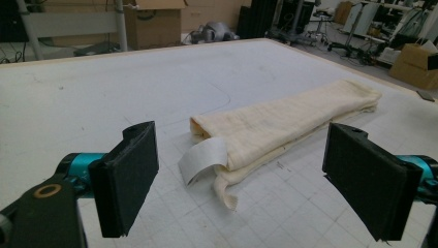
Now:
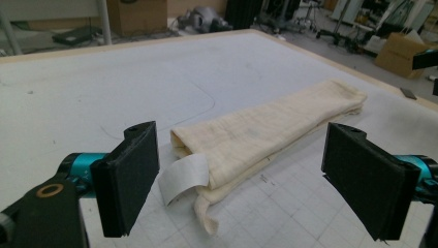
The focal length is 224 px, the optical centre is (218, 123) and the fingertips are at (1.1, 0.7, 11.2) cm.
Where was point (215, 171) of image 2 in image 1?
[233, 154]
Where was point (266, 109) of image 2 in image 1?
[280, 103]
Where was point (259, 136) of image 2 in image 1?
[275, 126]
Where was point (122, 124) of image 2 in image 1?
[143, 115]
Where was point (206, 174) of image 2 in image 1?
[224, 155]
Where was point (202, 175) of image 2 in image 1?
[221, 155]
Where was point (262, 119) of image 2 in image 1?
[277, 112]
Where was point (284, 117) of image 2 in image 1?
[299, 110]
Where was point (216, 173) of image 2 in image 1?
[234, 155]
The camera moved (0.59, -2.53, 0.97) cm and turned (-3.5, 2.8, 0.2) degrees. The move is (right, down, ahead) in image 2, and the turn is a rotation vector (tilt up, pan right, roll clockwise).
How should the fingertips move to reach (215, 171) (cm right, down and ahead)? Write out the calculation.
Match in image 1: (233, 154)
Lens distortion: small
With the camera's turn undone = (233, 154) rotated by (3.5, -2.8, -0.2) degrees = (222, 140)
Parallax in y = 140 - 171 = -31 px
Pixels from centre = 140 - 123 = 17 px
Depth = (focal length * move down - pixels from centre * move ahead) / parallax = (224 * (-2.53) - 17 * 0.97) / (-31) = (-566.72 - 16.49) / (-31) = -583.21 / (-31) = 18.8 cm
Right of the camera = (x - centre x) * depth / focal length = (215 - 218) * 18.8 / 224 = -0.3 cm
Down from the camera = (y - centre y) * depth / focal length = (171 - 123) * 18.8 / 224 = 4.0 cm
From the fingertips = (right, down, depth) - fingertips = (-0.3, 4.0, 18.8) - (1.1, 0.7, 11.2) = (-1.4, 3.3, 7.6) cm
Between the fingers? no
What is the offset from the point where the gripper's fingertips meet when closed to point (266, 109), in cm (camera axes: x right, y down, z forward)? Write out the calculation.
Match in image 1: (280, 103)
Lens distortion: small
With the camera's turn undone = (280, 103) rotated by (3.5, -2.8, -0.2) degrees = (269, 89)
Parallax in y = 89 - 109 = -20 px
Pixels from centre = 89 - 123 = -34 px
Depth = (focal length * move down - pixels from centre * move ahead) / parallax = (224 * (-2.53) - (-34) * 0.97) / (-20) = (-566.72 - (-32.98)) / (-20) = -533.74 / (-20) = 26.7 cm
Right of the camera = (x - centre x) * depth / focal length = (266 - 218) * 26.7 / 224 = 5.7 cm
Down from the camera = (y - centre y) * depth / focal length = (109 - 123) * 26.7 / 224 = -1.7 cm
From the fingertips = (right, down, depth) - fingertips = (5.7, -1.7, 26.7) - (1.1, 0.7, 11.2) = (4.6, -2.4, 15.5) cm
Between the fingers? no
